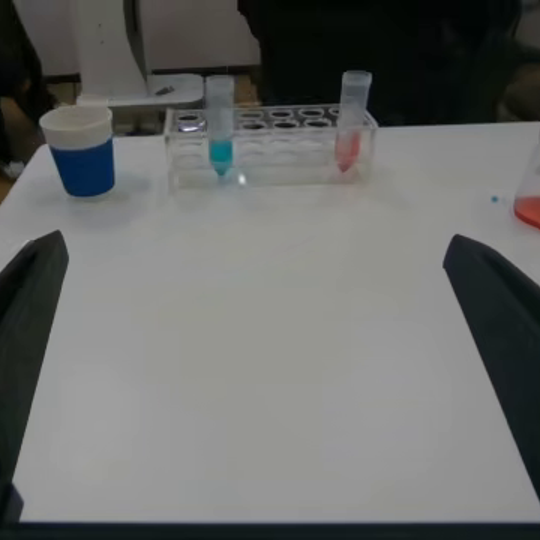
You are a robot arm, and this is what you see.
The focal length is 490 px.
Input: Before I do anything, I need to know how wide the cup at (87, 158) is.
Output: 6.5 cm
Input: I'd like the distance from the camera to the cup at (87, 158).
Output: 52.1 cm
